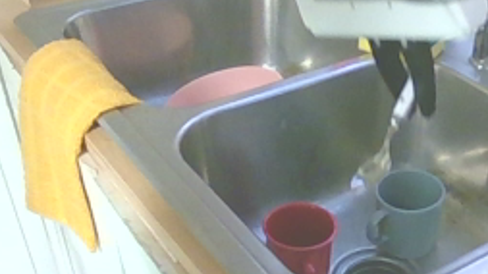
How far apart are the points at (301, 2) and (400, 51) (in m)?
0.113
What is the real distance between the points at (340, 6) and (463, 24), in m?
0.137
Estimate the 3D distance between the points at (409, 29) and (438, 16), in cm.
4.0
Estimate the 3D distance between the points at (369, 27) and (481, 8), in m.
0.116
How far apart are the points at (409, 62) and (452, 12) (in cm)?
9.6
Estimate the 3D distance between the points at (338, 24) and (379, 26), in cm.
5.1
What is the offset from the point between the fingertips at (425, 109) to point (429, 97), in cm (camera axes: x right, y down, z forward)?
0.1, -0.9, -2.1
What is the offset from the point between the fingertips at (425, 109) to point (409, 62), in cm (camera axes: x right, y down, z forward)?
-2.0, -3.9, -4.9
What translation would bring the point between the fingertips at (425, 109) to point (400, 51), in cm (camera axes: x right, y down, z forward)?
-3.0, -4.9, -5.2
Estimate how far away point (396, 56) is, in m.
0.734
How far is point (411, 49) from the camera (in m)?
0.709
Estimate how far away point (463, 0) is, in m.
0.627
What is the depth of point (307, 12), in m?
0.756
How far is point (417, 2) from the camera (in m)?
0.655
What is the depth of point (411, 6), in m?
0.662
